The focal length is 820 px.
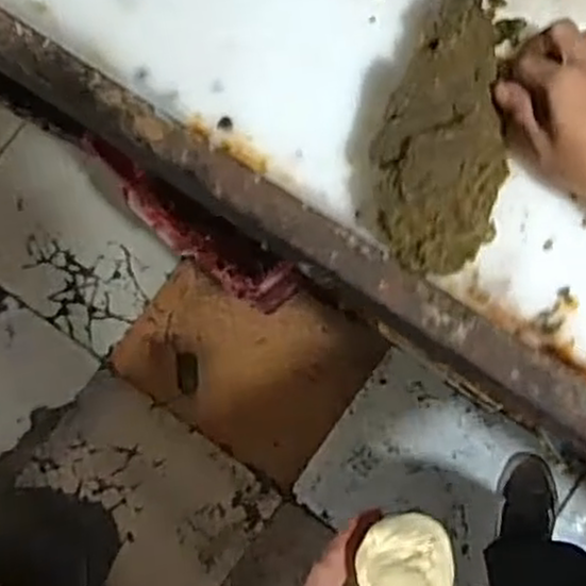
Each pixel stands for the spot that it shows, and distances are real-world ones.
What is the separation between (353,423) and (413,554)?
97.6 centimetres

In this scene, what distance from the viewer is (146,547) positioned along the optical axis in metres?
1.401

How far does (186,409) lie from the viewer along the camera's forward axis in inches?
56.20

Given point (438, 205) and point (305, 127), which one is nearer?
point (438, 205)

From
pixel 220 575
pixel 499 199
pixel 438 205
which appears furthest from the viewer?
pixel 220 575

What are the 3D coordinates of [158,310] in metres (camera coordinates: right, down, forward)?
(-0.229, 0.031, 1.460)

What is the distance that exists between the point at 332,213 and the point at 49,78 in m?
0.225

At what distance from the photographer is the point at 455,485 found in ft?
4.420

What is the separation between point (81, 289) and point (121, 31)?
3.160 ft

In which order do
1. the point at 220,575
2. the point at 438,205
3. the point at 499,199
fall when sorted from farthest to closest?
the point at 220,575
the point at 499,199
the point at 438,205

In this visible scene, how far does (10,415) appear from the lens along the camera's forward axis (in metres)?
1.463

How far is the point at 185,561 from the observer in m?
1.382

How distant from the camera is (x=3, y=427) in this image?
1.459m

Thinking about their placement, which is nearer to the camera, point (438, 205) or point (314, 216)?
point (438, 205)

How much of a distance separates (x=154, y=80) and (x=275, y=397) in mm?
904

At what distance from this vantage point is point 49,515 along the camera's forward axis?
143.0cm

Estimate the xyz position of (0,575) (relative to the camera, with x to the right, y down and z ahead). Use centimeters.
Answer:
(-48.7, 47.6, 141.7)

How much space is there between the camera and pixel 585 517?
4.329ft

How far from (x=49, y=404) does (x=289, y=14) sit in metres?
1.049

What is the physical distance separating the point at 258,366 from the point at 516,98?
964 mm

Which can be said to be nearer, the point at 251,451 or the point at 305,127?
the point at 305,127

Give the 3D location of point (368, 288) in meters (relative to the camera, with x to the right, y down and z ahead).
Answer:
(0.051, -0.003, 0.545)

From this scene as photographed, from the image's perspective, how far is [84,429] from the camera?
144.8 centimetres
